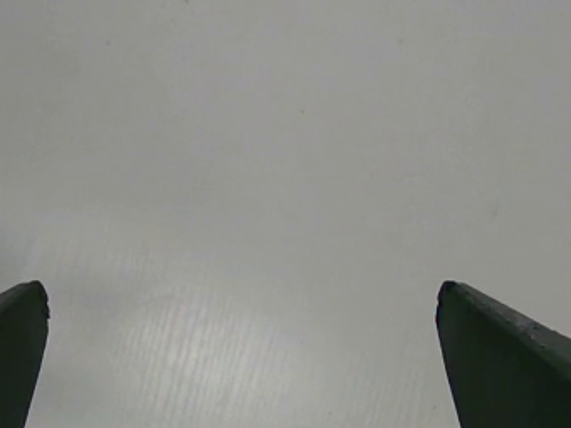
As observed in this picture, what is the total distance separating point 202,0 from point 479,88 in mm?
177

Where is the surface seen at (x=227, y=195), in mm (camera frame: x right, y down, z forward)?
(-32, -10, 342)

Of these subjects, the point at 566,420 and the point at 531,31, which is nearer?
the point at 566,420

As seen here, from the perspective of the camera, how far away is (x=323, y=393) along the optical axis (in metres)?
0.351

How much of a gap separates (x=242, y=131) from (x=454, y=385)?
0.756 ft

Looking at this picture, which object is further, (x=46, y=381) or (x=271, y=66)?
(x=271, y=66)

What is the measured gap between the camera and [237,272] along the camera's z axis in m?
0.340

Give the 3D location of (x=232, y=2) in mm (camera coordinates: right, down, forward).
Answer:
(-30, -114, 354)

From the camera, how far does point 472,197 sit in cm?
39.8

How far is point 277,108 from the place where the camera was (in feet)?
1.173

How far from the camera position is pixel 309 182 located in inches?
14.20

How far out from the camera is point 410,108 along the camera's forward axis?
0.389 metres

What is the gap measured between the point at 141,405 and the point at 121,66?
0.168 meters

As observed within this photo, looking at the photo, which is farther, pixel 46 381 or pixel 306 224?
pixel 306 224

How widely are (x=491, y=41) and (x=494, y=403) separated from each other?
34.3 centimetres

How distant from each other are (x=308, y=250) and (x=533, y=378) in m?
0.256

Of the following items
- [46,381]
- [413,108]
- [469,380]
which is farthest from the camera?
[413,108]

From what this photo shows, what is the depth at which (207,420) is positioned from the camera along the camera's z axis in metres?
0.326

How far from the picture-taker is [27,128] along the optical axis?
1.003ft

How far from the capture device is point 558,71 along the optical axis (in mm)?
434

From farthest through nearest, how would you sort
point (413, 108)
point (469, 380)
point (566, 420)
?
point (413, 108)
point (469, 380)
point (566, 420)

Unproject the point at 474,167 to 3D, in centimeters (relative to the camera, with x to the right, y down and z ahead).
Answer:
(11.1, -2.8, 40.1)

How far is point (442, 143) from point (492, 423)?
29.2cm
